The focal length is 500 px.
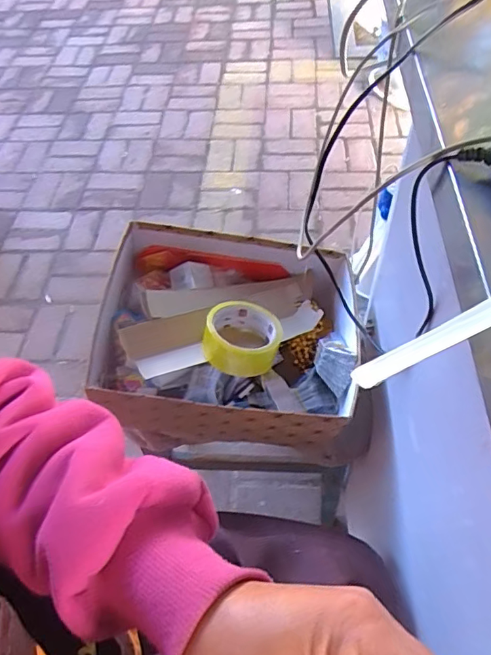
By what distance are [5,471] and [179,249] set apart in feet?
1.455

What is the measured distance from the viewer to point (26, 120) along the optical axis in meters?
1.904

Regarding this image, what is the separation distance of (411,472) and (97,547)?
0.336 m

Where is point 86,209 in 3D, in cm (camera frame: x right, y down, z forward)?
(-49.0, -36.3, 153.9)

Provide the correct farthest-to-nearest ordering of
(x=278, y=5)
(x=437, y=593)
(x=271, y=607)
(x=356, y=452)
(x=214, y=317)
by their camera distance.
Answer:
(x=278, y=5), (x=356, y=452), (x=214, y=317), (x=437, y=593), (x=271, y=607)

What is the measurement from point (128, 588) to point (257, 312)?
0.404m

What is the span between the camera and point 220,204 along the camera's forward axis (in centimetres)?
148.8

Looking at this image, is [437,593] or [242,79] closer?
[437,593]

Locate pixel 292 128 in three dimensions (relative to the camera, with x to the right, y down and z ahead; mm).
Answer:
(150, -632, 1602)

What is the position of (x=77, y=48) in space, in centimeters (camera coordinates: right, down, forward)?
(-72.2, -119.3, 215.6)

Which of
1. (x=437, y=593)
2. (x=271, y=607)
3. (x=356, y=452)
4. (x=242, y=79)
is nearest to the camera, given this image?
(x=271, y=607)

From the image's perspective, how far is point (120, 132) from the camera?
1739 mm

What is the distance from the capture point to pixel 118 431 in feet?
1.050

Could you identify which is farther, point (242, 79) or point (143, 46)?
point (143, 46)

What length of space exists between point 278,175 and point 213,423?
1123 mm

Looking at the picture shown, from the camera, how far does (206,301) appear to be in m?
0.636

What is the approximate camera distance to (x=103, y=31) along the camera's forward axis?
85.95 inches

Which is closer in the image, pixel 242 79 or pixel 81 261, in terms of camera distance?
pixel 81 261

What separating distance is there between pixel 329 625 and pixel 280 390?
1.230 ft

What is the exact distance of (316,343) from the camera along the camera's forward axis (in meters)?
0.629

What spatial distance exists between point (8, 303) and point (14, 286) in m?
0.067

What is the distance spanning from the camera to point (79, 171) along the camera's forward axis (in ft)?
5.469

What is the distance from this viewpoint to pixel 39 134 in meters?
1.846
